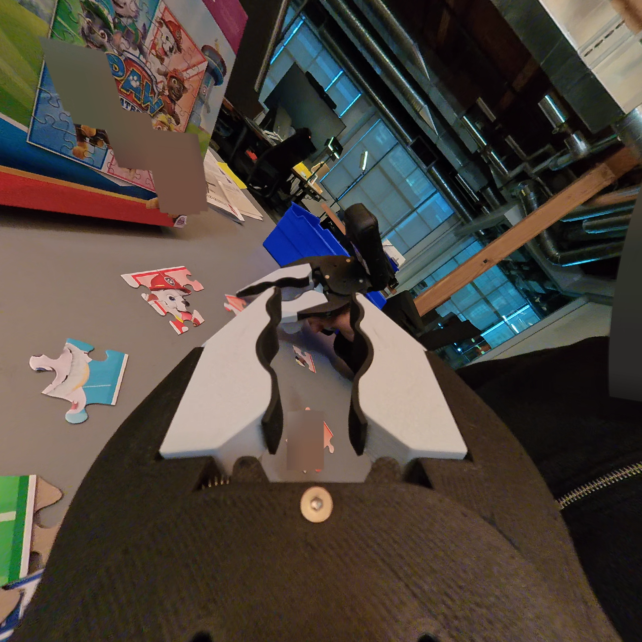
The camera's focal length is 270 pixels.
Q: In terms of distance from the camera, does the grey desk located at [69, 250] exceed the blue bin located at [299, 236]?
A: no
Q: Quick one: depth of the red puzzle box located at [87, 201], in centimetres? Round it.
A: 21 cm
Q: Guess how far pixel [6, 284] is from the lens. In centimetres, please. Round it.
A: 15 cm
